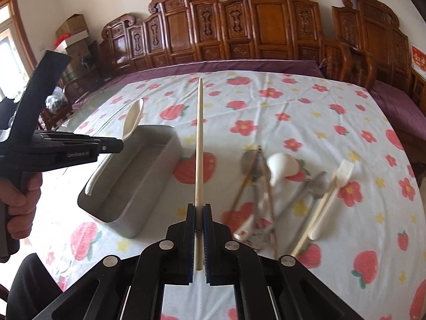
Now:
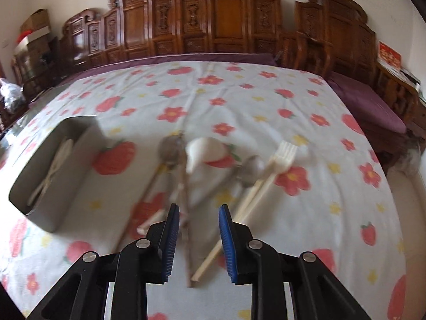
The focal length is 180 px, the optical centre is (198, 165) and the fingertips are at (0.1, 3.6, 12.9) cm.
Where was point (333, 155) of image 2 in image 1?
[380, 170]
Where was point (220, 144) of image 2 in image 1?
[294, 159]
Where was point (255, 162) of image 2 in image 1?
[324, 177]
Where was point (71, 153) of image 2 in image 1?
[155, 162]
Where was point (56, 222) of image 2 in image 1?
[137, 228]
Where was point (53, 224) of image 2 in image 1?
[134, 230]
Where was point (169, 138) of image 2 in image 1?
[249, 152]
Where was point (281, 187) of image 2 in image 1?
[341, 199]
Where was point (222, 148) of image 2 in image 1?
[296, 164]
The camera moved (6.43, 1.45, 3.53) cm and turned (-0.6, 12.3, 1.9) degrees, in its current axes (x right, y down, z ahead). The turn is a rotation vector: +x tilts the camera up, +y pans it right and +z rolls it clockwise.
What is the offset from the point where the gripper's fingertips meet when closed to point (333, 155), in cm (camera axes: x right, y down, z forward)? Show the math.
Same point in image 1: (380, 170)
Lens distortion: too large to triangulate
Depth by eye ≈ 23.8 cm
Right of the camera ≈ 22.6 cm
Down from the camera ≈ -1.8 cm
From the fingertips = (right, down, depth) − fingertips = (22.6, -1.8, 23.8) − (0.1, 3.6, 12.9) = (22.5, -5.4, 10.9) cm
Would the fingertips close on that exact spot? no
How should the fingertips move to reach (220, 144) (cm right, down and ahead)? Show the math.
Same point in image 1: (294, 159)
Lens distortion: too large to triangulate
Depth by eye ≈ 25.0 cm
Right of the camera = (x − centre x) × depth ÷ focal length = (220 − 198) × 25.0 ÷ 180 = 3.1 cm
Down from the camera = (y − centre y) × depth ÷ focal length = (144 − 165) × 25.0 ÷ 180 = -2.9 cm
From the fingertips = (right, down, depth) − fingertips = (3.1, -2.9, 25.0) − (0.1, 3.6, 12.9) = (3.0, -6.5, 12.1) cm
Would the fingertips close on that exact spot? no
